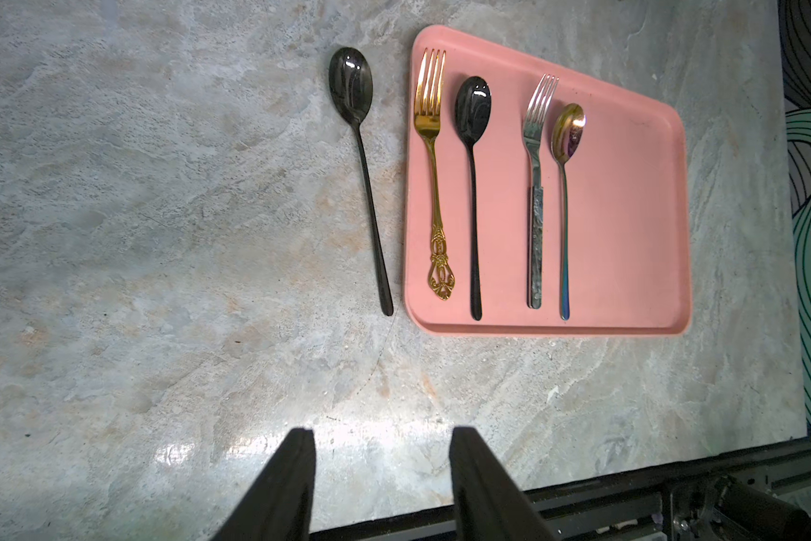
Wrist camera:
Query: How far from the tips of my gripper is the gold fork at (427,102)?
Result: 28 cm
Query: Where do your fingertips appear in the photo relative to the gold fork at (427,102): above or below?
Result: below
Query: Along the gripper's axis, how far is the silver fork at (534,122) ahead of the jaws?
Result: 30 cm
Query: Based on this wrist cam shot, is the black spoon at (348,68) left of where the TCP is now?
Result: yes
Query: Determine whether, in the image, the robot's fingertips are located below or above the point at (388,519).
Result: above
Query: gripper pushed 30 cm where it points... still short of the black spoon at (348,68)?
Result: no
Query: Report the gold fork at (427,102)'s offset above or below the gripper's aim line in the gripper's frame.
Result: up by 8 cm
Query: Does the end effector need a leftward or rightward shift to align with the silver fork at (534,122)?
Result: right
